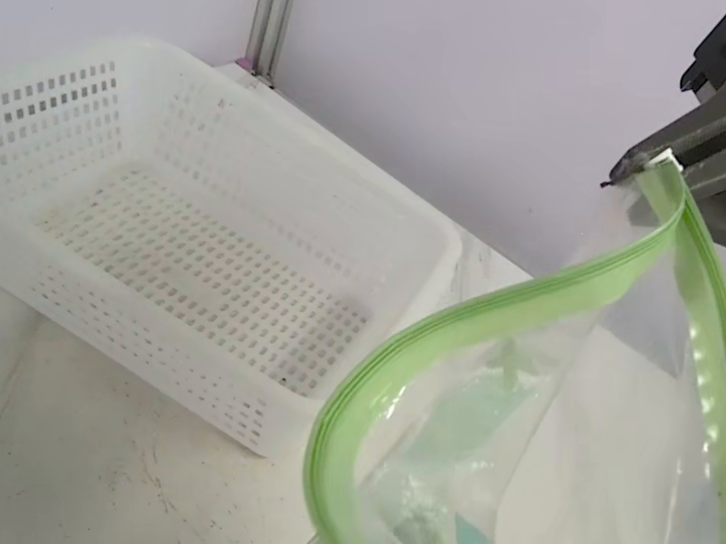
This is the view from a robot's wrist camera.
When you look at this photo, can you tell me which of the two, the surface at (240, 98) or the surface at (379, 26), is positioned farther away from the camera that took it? surface at (379, 26)
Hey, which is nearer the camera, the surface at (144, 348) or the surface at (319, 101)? surface at (144, 348)
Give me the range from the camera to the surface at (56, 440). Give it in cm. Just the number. 45.9
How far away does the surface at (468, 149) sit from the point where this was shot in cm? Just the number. 83.7
